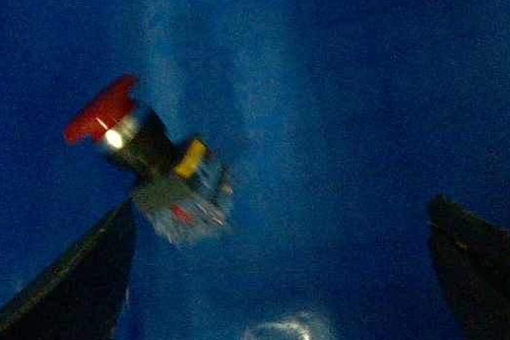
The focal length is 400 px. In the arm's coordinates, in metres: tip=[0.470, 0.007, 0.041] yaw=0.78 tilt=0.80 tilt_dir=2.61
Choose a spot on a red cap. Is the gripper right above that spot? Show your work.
Red cap: at (111, 104)
Going straight down, the gripper lands at: (320, 224)
Gap right in the image ≈ -0.074 m
Gap up in the image ≈ 0.051 m
Image right, in the arm's axes = (cos(yaw), sin(yaw)) = (cos(0.78), sin(0.78)) = (0.711, 0.703)
Image up, in the arm's axes = (-sin(yaw), cos(yaw)) = (-0.703, 0.711)
Move = gap right × image right + gap up × image up = -0.074 × (0.711, 0.703) + 0.051 × (-0.703, 0.711) = (-0.088, -0.016) m
Goal = tip + move = (0.470, 0.007) + (-0.088, -0.016) = (0.382, -0.009) m
Distance to move = √((-0.088)² + (-0.016)²) = 0.089 m
Lined up (within 0.02 m)? 0.089 ≥ 0.02, so no
